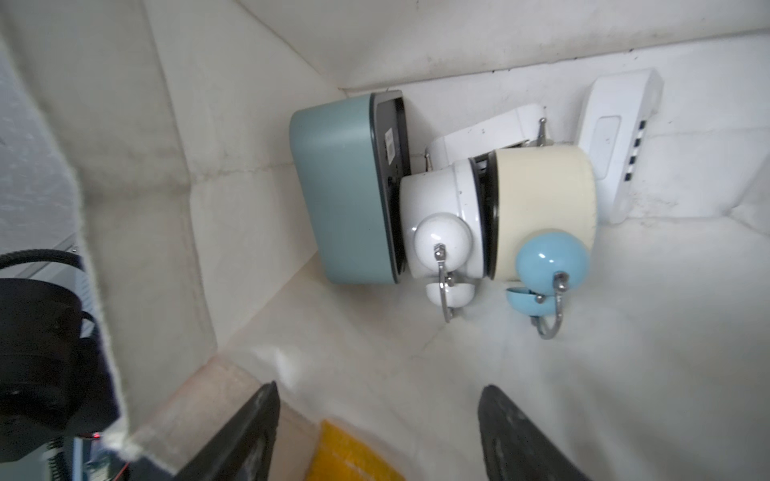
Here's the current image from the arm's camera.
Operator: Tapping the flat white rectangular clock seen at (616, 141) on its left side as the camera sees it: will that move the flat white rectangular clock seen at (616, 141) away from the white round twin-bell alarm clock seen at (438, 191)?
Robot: yes
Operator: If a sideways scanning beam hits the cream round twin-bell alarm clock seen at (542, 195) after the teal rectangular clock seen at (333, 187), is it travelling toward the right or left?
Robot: right
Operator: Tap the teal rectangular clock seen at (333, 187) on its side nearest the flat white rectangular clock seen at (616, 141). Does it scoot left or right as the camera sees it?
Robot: left
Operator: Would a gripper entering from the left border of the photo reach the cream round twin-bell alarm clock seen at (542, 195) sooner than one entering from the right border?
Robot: no
